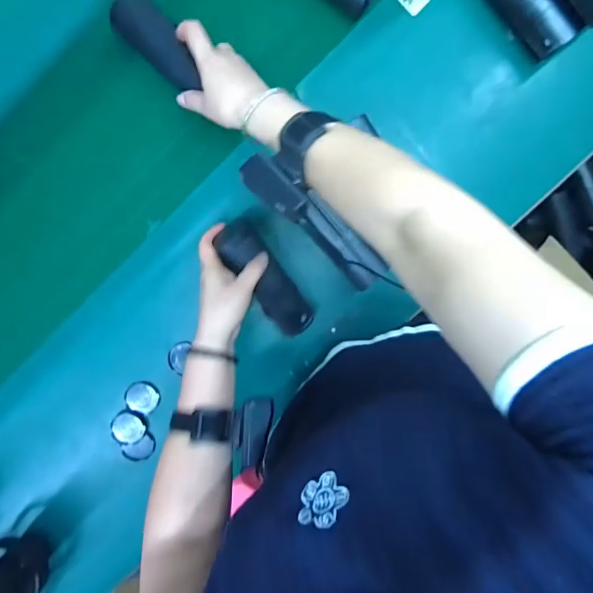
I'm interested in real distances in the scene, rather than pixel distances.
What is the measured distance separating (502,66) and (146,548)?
707 mm

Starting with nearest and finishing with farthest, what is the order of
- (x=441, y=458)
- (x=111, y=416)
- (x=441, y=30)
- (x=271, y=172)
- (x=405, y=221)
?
(x=441, y=458)
(x=405, y=221)
(x=271, y=172)
(x=441, y=30)
(x=111, y=416)

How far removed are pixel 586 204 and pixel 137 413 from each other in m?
1.068

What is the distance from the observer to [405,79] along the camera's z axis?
54.8cm

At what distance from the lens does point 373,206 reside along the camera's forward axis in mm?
309

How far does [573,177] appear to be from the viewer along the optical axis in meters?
0.961

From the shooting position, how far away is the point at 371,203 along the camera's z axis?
309 millimetres

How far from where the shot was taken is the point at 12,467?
0.638 meters

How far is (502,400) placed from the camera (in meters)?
0.224

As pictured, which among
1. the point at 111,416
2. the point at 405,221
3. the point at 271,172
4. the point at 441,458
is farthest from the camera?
the point at 111,416

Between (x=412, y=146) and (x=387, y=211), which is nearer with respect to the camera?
(x=387, y=211)

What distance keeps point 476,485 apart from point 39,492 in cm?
69.7

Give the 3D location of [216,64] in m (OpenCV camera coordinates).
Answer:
(-0.082, -0.237, 0.418)

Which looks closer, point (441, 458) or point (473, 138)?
point (441, 458)

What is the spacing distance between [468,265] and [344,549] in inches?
7.24

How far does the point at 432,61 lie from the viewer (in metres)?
0.545

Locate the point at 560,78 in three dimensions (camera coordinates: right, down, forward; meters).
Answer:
(0.370, -0.305, 0.573)

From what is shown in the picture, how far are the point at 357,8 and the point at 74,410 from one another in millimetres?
693

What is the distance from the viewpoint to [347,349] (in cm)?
54.1

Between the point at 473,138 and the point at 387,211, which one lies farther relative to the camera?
the point at 473,138

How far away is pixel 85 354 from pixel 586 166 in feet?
3.681

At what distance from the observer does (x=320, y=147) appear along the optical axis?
1.120 feet

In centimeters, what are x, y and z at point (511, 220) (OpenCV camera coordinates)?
(30.2, -10.7, 57.3)
